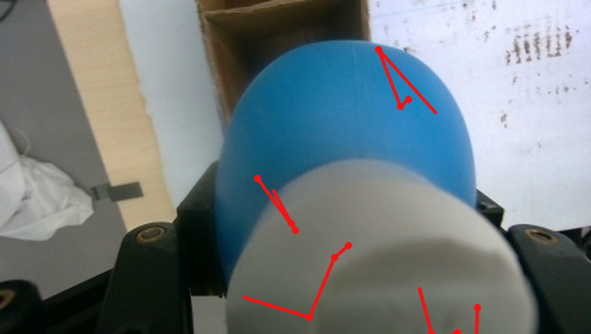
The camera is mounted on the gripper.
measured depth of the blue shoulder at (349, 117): 7.3 cm
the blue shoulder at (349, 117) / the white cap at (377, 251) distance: 3.5 cm
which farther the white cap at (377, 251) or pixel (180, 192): pixel (180, 192)
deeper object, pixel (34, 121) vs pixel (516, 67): pixel (34, 121)
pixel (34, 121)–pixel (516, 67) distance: 131.4 cm
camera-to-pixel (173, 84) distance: 35.1 cm
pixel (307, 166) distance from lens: 7.1 cm
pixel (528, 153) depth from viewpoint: 36.7 cm
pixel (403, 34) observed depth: 33.1 cm
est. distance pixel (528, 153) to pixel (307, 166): 40.9 cm
